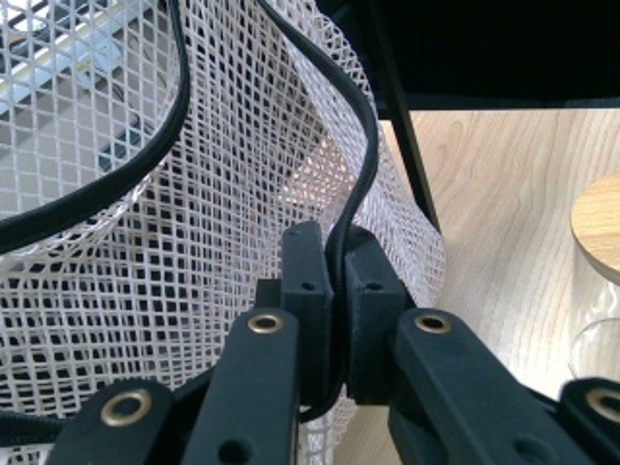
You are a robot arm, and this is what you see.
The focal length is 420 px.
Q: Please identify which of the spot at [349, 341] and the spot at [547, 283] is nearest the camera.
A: the spot at [349, 341]
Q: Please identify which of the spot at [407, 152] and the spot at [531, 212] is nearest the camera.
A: the spot at [407, 152]
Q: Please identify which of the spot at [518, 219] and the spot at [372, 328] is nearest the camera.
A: the spot at [372, 328]
